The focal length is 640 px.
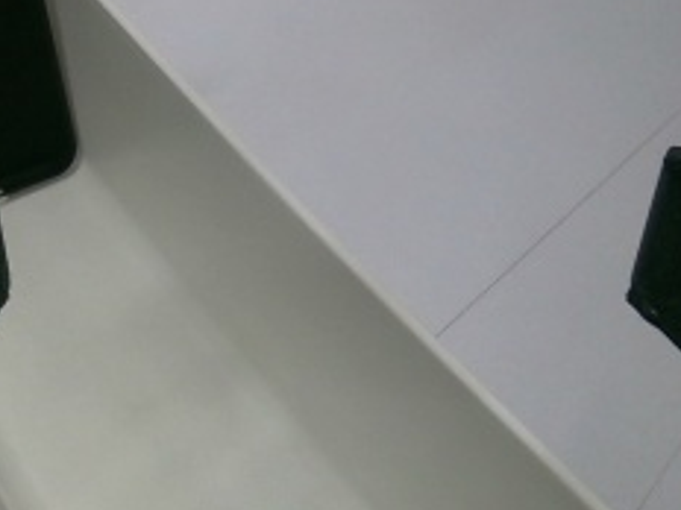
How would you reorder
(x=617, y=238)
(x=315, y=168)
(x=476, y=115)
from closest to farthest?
(x=315, y=168) < (x=617, y=238) < (x=476, y=115)

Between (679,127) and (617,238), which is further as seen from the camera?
(679,127)

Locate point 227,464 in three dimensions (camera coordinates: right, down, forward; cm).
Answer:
(-3.8, 7.0, 21.3)

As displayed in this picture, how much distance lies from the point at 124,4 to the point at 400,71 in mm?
155

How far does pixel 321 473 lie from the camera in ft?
0.719

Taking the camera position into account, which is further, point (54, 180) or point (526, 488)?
point (54, 180)

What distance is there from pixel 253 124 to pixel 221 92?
26 millimetres

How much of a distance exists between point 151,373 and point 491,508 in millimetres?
122

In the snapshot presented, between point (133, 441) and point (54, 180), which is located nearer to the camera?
point (133, 441)

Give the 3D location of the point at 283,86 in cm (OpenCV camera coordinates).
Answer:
(-3.0, -8.7, 32.2)

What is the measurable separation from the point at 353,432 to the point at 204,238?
0.077 meters

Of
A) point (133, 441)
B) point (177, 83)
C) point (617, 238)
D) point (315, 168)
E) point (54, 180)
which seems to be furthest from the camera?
point (617, 238)

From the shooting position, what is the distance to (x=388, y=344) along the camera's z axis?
0.523 ft

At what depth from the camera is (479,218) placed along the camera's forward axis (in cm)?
30.4

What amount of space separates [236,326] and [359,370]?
0.062 m

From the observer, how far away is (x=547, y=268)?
297 mm

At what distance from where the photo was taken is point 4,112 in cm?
22.3

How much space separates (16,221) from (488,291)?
0.198 meters

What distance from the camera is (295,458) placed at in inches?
8.65

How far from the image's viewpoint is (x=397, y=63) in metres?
0.353

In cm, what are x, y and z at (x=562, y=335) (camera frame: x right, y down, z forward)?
(9.2, 3.3, 27.8)

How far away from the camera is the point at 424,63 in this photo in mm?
358

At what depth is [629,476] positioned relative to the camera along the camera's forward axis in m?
0.250
